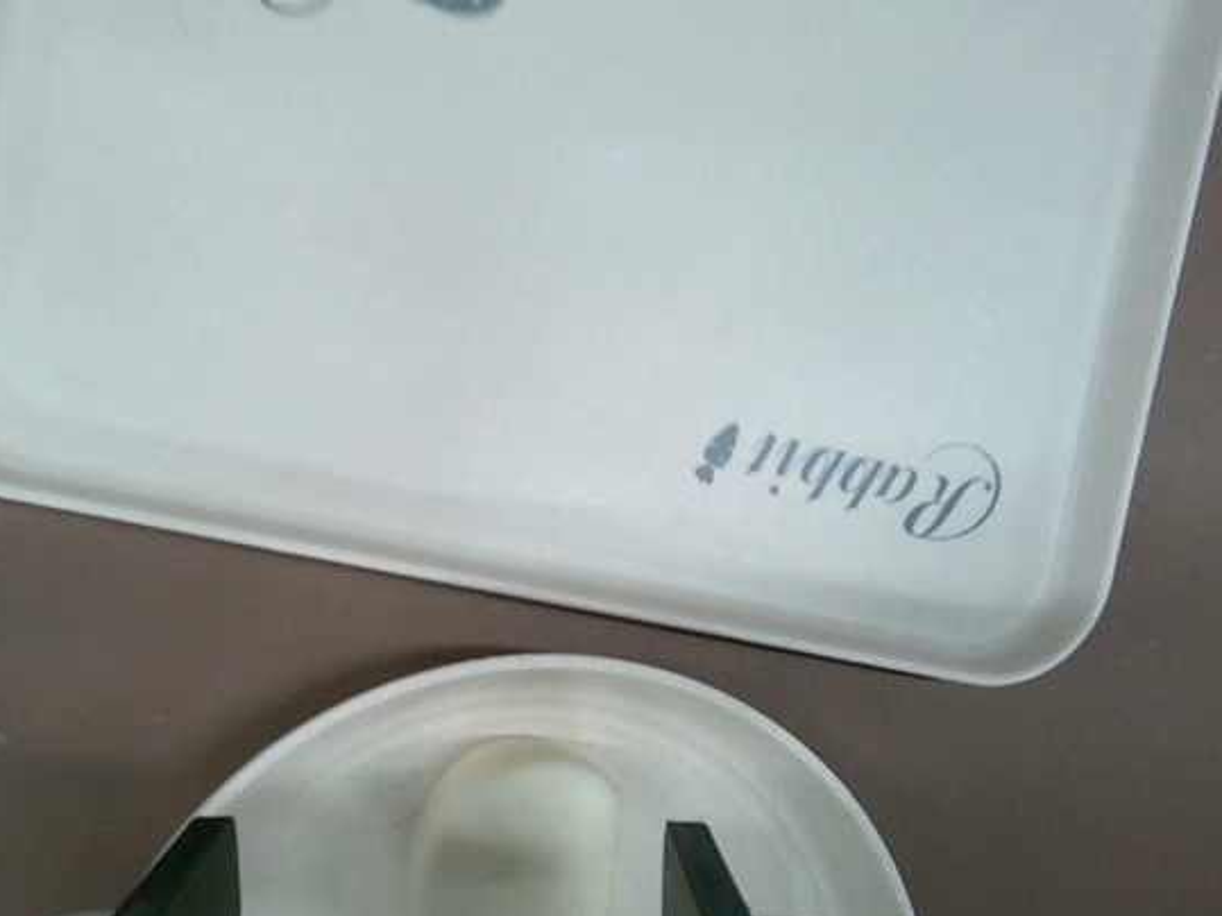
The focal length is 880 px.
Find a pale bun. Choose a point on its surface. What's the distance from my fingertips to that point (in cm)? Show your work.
Where the fingertips would meet: at (448, 886), depth ≈ 16.4 cm
Pale bun: at (508, 889), depth ≈ 18.3 cm
Ahead = object depth - fingertip depth = 18.3 - 16.4 = 1.9 cm
Right of the fingertips ≈ 1.1 cm
Down from the fingertips ≈ 0.8 cm
Straight-line distance = √(ahead² + right² + down²) = √(1.9² + 1.1² + 0.8²) = 2.3 cm
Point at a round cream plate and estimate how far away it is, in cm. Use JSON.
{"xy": [801, 828], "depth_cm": 21.6}
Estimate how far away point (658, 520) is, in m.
0.221
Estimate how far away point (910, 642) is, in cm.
23.4
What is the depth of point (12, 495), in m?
0.187
